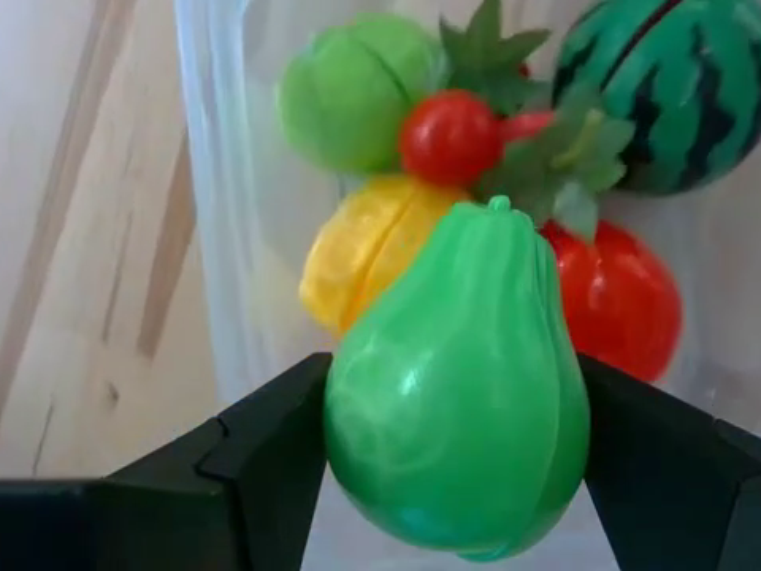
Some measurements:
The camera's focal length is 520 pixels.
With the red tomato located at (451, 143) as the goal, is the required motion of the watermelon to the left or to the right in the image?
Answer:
Left
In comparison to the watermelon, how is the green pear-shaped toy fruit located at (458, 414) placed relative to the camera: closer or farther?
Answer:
Closer
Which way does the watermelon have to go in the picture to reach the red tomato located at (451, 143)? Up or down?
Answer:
Down
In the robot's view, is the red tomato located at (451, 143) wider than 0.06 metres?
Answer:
No
